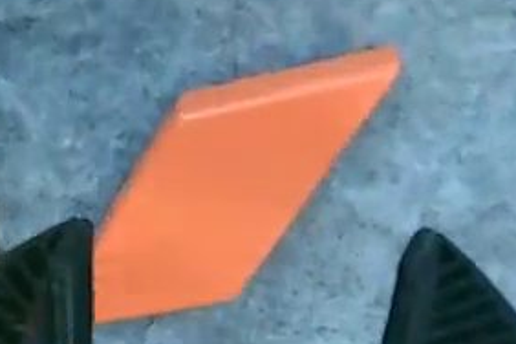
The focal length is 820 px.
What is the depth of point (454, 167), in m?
0.14
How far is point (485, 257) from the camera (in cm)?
14.1
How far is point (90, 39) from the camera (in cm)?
12.9
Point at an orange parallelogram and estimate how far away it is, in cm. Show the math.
Pixel: (244, 149)
Edge pixels: (120, 319), (305, 65)
Span in the image = √((305 - 120)² + (319 - 65)²) = 314 px
Real span ≈ 5.3 cm
Depth = focal length · real span / span in the image = 820 · 5.3 / 314 = 13.8 cm
